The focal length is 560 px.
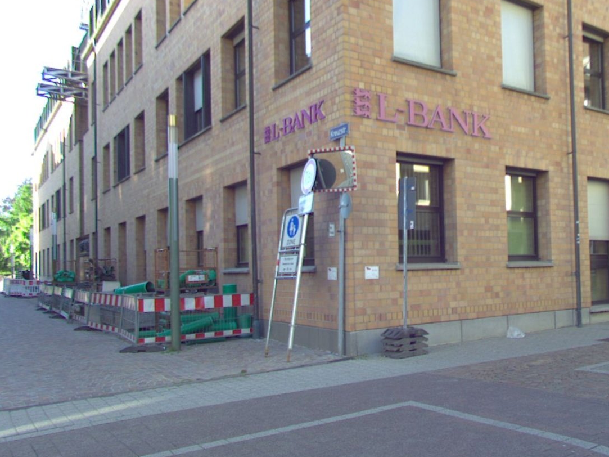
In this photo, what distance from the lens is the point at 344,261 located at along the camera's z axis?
31.1 feet

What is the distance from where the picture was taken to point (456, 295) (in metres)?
10.6

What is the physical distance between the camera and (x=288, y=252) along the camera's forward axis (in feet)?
38.8

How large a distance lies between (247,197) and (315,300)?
4331mm

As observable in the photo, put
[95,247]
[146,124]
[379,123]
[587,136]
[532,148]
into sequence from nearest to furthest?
[379,123], [532,148], [587,136], [146,124], [95,247]

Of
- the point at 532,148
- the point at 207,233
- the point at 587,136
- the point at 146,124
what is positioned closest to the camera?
the point at 532,148

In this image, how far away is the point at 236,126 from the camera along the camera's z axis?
1371cm

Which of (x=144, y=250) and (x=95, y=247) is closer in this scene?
(x=144, y=250)

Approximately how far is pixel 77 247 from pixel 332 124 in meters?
28.5

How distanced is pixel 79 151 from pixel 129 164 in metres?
12.3

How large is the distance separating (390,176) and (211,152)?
21.6ft

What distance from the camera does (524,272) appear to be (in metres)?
11.7

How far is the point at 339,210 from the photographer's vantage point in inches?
383

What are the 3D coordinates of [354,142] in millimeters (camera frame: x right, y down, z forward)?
(853, -1409, 9447)

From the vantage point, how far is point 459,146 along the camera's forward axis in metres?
11.0

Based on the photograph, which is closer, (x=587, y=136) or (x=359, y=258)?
(x=359, y=258)

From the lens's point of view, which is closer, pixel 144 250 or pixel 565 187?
pixel 565 187

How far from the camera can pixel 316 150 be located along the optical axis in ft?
31.2

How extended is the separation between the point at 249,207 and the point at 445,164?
4.54 metres

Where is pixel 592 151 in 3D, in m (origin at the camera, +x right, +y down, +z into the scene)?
(7.08, -1.85, 13.26)

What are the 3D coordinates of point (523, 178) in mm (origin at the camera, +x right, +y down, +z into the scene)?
(5173, -1150, 12866)

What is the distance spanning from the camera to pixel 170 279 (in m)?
12.5

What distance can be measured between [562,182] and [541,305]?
2883mm
